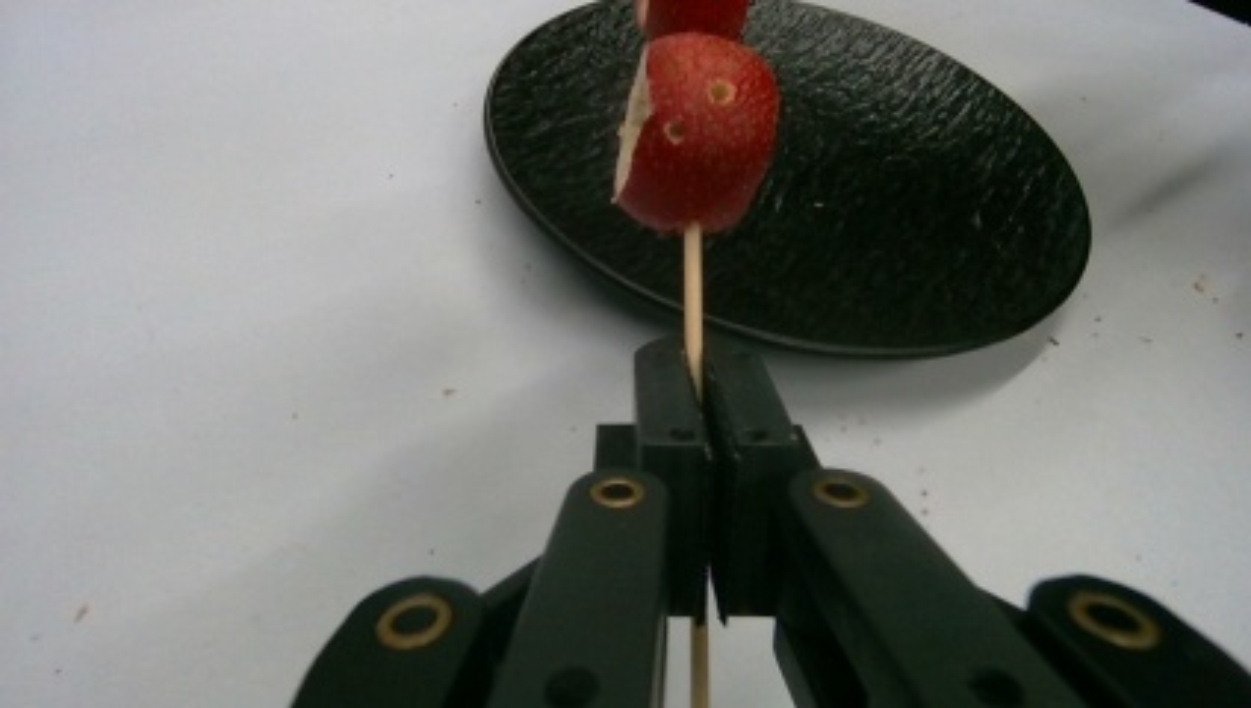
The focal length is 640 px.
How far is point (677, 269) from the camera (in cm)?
18.0
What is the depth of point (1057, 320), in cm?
20.9
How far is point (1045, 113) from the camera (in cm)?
29.9
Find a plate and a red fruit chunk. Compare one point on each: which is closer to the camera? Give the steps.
Plate: at (904, 252), depth ≈ 20.5 cm
Red fruit chunk: at (700, 116), depth ≈ 9.5 cm
Depths: 9.5 < 20.5
Answer: red fruit chunk
